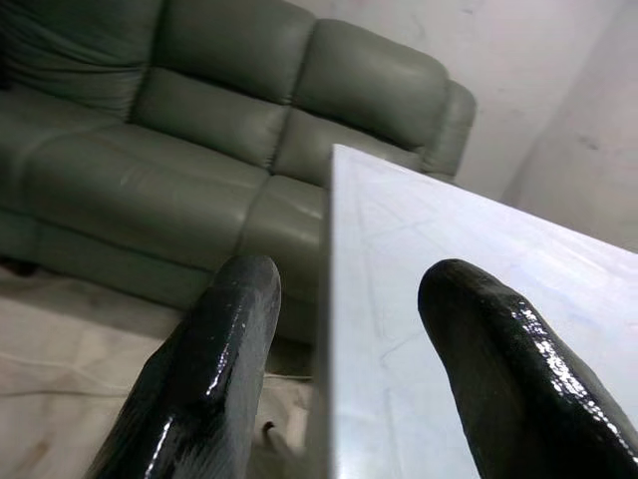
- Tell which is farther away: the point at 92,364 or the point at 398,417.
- The point at 92,364
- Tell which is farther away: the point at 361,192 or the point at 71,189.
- The point at 71,189
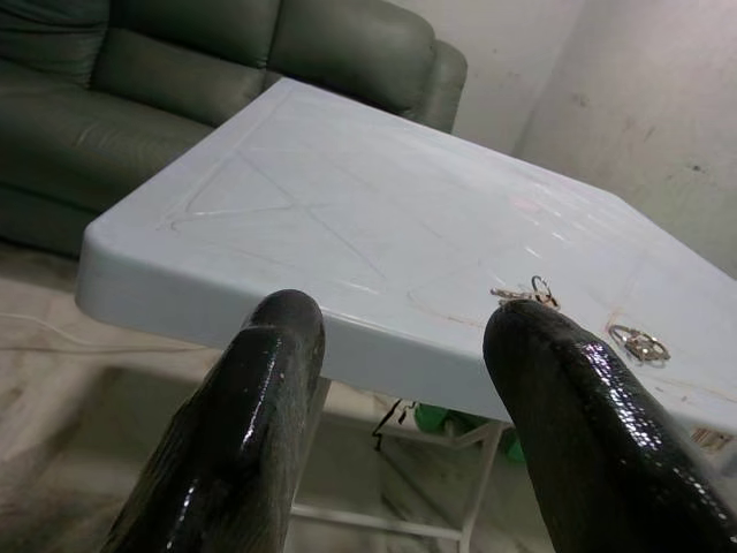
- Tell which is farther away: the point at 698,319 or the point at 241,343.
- The point at 698,319
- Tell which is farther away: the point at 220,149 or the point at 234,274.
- The point at 220,149
